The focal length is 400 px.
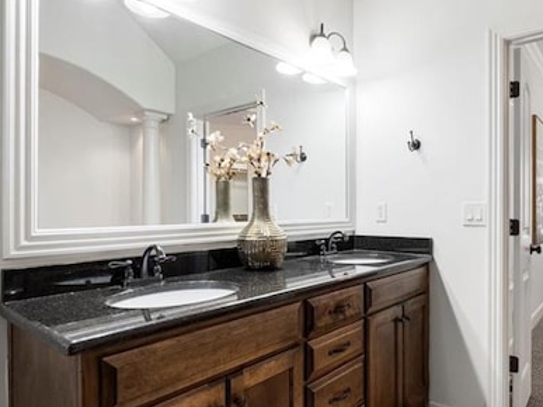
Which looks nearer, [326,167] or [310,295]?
[310,295]

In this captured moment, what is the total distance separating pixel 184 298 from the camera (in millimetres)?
1511

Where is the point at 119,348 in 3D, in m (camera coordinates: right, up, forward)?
(-0.34, -0.34, 0.98)

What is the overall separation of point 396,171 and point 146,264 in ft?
4.86

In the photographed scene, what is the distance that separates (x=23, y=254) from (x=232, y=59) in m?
1.16

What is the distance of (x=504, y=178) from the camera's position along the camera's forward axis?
186 centimetres

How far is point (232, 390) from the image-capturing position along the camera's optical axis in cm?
119

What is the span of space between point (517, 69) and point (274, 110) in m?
1.29

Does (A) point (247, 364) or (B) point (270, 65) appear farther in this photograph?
(B) point (270, 65)

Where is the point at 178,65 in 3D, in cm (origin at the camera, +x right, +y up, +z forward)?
(-37, 57, 176)

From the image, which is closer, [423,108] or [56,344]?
[56,344]

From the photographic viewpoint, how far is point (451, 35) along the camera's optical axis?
207 centimetres

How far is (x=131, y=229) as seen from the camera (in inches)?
62.7

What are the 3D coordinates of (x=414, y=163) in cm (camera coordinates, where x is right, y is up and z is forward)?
(83, 23, 222)

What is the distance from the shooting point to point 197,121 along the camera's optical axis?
72.1 inches

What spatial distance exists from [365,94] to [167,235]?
150cm

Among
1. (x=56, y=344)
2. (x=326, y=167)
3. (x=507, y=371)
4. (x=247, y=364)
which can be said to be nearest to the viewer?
(x=56, y=344)

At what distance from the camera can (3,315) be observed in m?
1.25

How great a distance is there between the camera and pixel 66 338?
927 millimetres

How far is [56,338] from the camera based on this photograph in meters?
0.95

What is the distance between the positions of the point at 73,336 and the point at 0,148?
697 millimetres

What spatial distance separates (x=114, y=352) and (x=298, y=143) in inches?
61.0

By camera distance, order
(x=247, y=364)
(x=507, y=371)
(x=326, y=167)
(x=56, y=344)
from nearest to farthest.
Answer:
(x=56, y=344) < (x=247, y=364) < (x=507, y=371) < (x=326, y=167)
